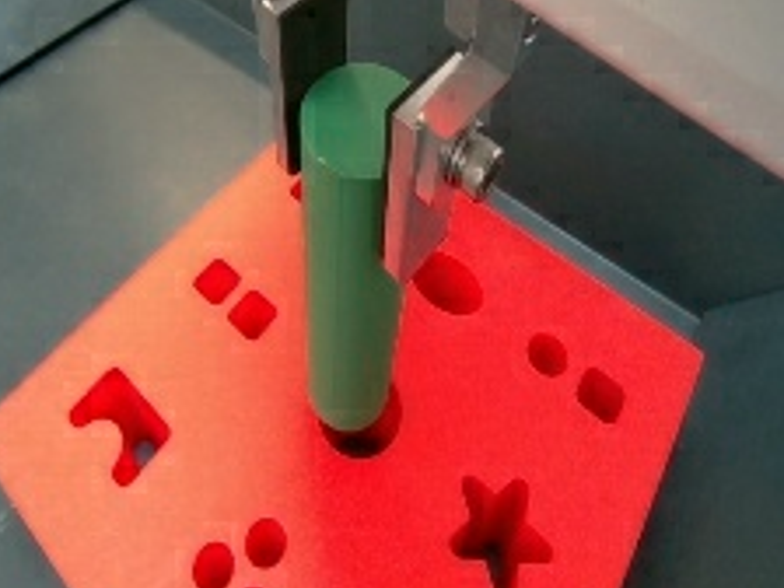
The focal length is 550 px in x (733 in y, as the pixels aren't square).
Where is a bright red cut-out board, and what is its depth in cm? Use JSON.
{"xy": [253, 579], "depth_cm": 19.8}
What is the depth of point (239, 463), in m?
0.220
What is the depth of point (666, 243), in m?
0.309
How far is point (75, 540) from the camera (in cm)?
20.6
